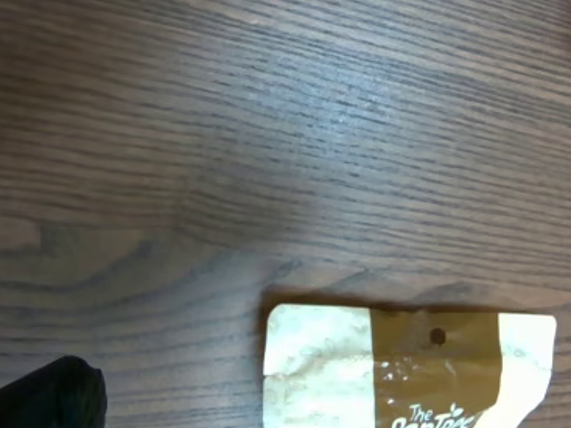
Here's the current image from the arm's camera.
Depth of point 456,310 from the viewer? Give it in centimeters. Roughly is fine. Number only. 24
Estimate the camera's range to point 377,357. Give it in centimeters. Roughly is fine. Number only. 20
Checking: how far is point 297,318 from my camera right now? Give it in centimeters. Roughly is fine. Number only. 20
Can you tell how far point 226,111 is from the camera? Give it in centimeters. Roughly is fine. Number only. 20
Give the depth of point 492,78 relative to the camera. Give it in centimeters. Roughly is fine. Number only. 21
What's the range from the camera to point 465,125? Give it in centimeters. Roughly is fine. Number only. 22
